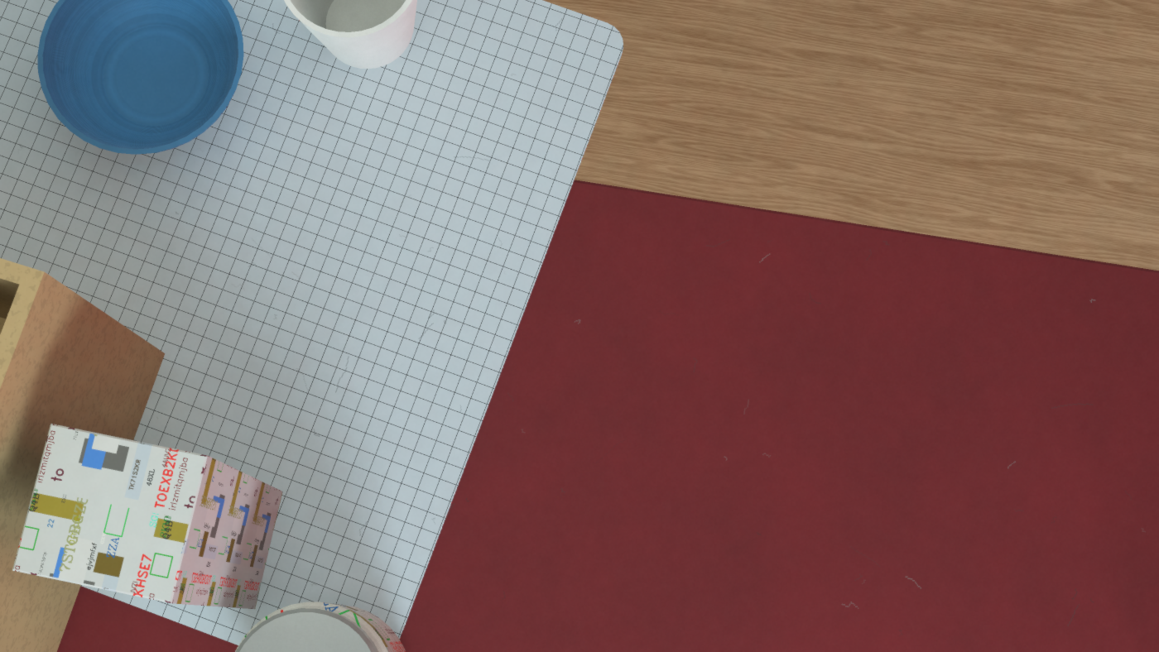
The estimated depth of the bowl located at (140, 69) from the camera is 98 cm.
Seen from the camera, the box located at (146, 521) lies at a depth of 74 cm.
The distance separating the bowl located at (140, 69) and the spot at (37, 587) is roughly 31 cm.
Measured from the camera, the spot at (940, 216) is 194 cm away.
